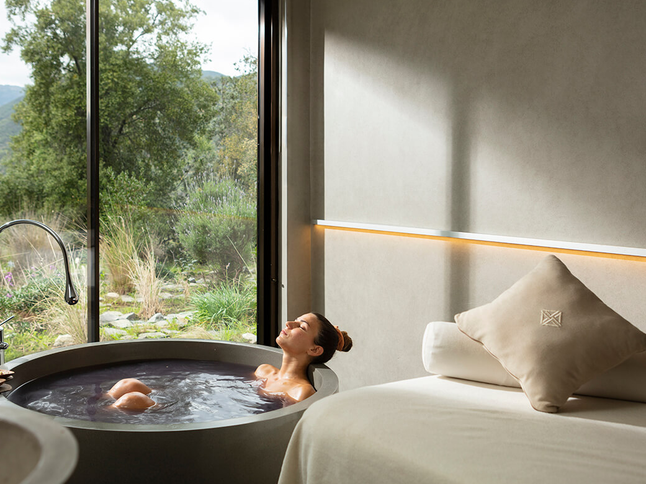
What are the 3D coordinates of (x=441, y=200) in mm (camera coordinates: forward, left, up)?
(2817, -560, 197)

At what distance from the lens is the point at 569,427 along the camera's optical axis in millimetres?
1545

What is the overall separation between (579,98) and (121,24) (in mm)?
2305

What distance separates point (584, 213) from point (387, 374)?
135 cm

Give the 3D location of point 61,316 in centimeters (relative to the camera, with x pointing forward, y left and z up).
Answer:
(300, 135, -39)

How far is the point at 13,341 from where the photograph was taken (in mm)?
2870

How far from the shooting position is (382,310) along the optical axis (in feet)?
10.4

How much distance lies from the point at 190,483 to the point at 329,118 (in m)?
2.36

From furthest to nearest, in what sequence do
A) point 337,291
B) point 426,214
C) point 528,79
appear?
point 337,291 > point 426,214 > point 528,79

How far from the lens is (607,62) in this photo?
7.13 feet

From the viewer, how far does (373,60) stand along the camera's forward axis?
320 cm

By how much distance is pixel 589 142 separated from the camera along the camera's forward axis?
2.23 m

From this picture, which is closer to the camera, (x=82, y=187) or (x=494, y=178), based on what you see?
(x=494, y=178)

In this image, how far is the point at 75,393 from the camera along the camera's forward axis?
7.22ft

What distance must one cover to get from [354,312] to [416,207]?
75 cm

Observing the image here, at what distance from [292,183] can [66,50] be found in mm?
1416

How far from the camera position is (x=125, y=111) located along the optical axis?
316cm

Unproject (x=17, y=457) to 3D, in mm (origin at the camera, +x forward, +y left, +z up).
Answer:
(502, 264, -186)

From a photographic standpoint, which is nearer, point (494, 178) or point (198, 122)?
point (494, 178)

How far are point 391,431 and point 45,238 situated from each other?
2.18 meters

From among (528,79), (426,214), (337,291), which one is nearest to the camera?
(528,79)

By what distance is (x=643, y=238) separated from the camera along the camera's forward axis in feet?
6.81
